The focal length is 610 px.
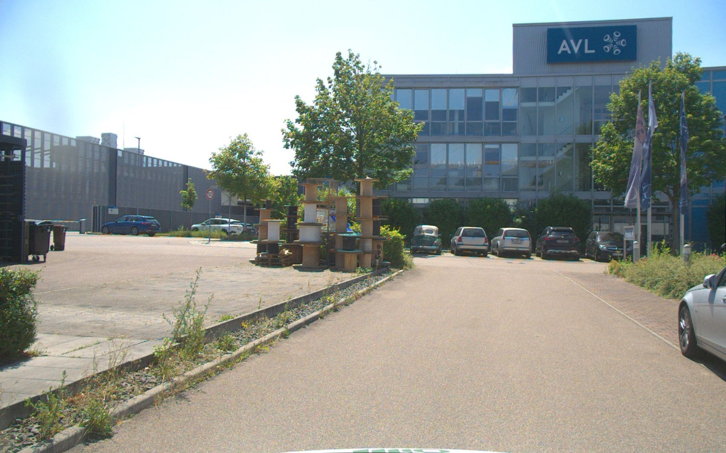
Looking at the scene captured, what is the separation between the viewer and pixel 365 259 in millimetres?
19798

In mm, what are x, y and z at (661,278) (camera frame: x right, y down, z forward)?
(7463, 1342, 15551)

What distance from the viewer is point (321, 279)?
15913 millimetres

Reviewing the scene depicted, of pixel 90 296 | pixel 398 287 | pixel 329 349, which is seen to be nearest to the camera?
pixel 329 349

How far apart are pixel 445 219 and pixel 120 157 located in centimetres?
4669

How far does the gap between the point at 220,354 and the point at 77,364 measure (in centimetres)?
159

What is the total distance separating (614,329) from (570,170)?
3482cm

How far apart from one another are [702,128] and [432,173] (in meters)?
16.9

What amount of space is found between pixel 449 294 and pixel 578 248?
1838 centimetres

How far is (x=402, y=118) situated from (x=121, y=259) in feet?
58.2

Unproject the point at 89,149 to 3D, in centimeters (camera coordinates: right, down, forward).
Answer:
(-2949, -740, 6436)

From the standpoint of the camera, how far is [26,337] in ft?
19.2

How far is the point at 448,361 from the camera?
7.18m

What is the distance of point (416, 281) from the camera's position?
17609 mm

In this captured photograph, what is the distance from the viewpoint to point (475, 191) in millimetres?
41443

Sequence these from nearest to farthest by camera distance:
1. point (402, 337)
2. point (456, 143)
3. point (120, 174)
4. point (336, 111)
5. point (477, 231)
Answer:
point (402, 337), point (477, 231), point (336, 111), point (456, 143), point (120, 174)

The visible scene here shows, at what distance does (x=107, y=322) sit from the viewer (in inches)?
327

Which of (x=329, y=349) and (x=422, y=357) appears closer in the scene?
(x=422, y=357)

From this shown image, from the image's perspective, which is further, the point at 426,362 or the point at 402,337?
the point at 402,337

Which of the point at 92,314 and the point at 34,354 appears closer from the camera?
the point at 34,354

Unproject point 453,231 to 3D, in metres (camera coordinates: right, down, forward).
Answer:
(5.27, 0.55, 38.09)

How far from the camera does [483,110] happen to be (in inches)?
1641

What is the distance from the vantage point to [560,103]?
4270cm
